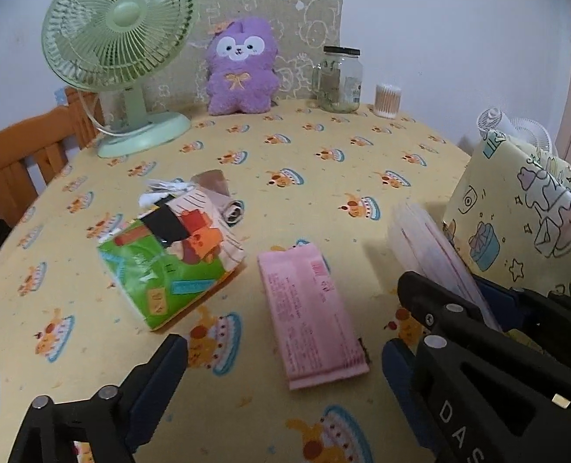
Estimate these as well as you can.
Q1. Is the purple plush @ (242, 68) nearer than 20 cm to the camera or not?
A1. nope

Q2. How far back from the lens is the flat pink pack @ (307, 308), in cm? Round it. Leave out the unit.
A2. 14

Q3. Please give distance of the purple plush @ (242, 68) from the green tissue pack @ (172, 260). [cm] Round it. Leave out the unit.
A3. 44

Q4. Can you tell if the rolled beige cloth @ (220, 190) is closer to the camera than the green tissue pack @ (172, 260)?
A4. nope

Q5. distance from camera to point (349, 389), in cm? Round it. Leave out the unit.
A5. 11

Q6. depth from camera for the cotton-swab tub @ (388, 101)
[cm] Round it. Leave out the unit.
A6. 49

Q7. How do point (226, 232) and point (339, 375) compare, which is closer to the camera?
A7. point (339, 375)

